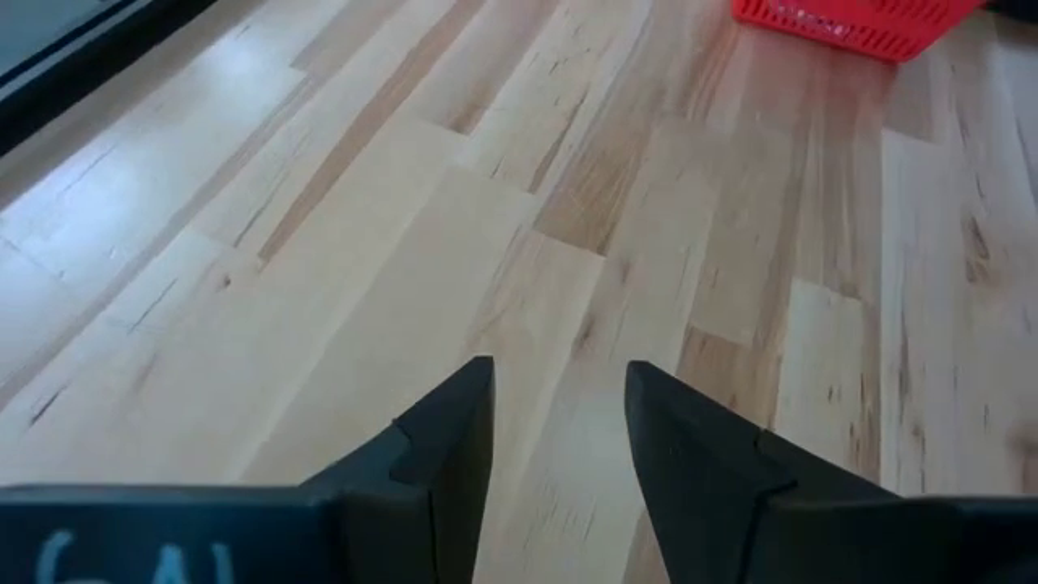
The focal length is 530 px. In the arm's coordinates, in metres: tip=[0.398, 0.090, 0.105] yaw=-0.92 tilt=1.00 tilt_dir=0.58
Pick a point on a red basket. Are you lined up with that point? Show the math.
Red basket: at (884, 30)
Going straight down, the gripper lands at: (523, 513)
Offset right in the picture: about 0.240 m
Offset up in the picture: about 0.305 m
Picture right, in the arm's axes = (cos(yaw), sin(yaw)) = (cos(-0.92), sin(-0.92)) = (0.606, -0.796)
Picture up, in the arm's axes = (-sin(yaw), cos(yaw)) = (0.796, 0.606)
Move = offset right * picture right + offset up * picture up = 0.240 * (0.606, -0.796) + 0.305 * (0.796, 0.606) = (0.388, -0.006) m
Goal = tip + move = (0.398, 0.090) + (0.388, -0.006) = (0.786, 0.084) m
Length of the move = sqrt(0.388^2 + (-0.006)^2) = 0.388 m
Lined up (within 0.02 m)? 0.388 >= 0.02, so no
